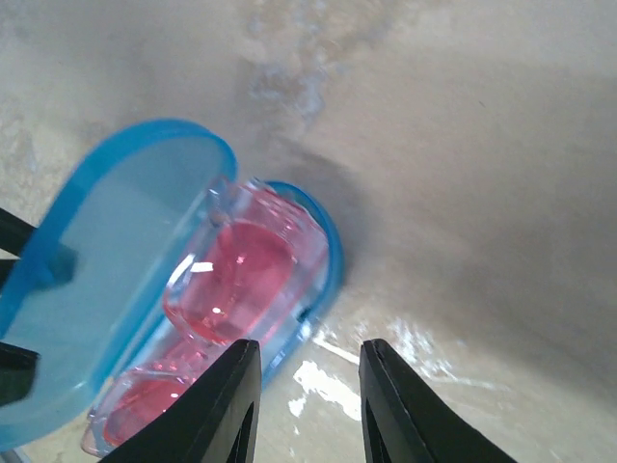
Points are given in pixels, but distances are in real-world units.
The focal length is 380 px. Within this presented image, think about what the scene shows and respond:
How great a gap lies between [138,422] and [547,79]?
21.2 centimetres

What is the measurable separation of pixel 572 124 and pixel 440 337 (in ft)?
0.270

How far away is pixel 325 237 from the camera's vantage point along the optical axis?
150 millimetres

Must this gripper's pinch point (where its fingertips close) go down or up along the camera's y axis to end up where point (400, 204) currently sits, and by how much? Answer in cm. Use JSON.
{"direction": "up", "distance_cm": 4.3}

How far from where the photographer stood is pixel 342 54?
157 millimetres

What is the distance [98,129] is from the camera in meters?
0.232

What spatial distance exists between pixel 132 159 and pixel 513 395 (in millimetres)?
147

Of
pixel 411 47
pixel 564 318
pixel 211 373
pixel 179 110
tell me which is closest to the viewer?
pixel 211 373

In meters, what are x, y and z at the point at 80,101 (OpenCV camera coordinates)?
(-0.148, -0.083, 0.242)

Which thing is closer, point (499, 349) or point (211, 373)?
point (211, 373)

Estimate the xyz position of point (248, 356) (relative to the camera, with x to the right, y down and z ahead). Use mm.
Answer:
(-14, 29, 86)

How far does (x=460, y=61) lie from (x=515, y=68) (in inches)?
0.73

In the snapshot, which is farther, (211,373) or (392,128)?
(392,128)

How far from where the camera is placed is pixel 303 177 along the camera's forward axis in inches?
6.43

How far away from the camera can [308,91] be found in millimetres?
164

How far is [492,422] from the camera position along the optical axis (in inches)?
4.95

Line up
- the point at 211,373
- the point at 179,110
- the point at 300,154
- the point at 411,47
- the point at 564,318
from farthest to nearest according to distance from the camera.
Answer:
the point at 179,110, the point at 300,154, the point at 411,47, the point at 564,318, the point at 211,373

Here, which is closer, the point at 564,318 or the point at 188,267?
the point at 564,318

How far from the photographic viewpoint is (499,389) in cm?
12.5

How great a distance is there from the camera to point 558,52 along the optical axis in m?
0.122

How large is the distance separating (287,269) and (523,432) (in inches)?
3.84

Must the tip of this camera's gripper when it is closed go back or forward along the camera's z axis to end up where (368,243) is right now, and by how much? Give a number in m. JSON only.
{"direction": "forward", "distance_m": 0.053}

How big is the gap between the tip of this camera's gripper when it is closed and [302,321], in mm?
62

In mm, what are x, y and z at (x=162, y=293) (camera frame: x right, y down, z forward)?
(-64, 28, 164)

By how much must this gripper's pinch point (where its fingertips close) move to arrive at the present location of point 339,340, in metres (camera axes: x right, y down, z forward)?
(0.012, 0.011, 0.057)

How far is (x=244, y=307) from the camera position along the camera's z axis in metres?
0.155
